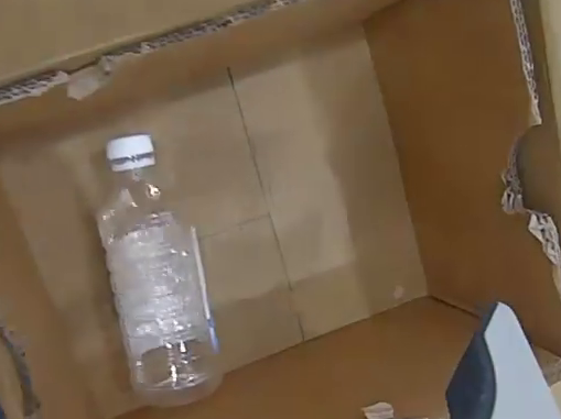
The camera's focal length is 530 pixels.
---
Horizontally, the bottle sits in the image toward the left.
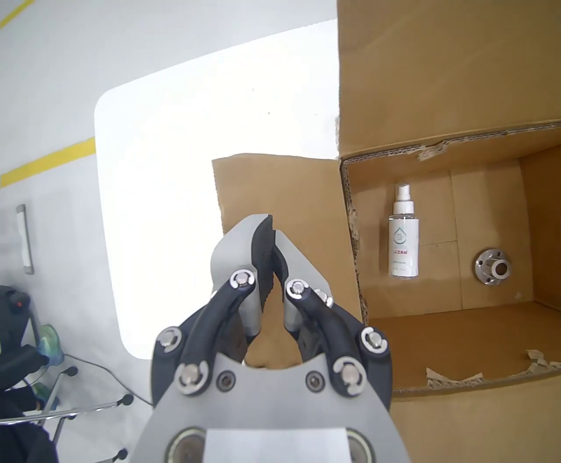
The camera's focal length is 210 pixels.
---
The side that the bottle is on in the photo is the right.
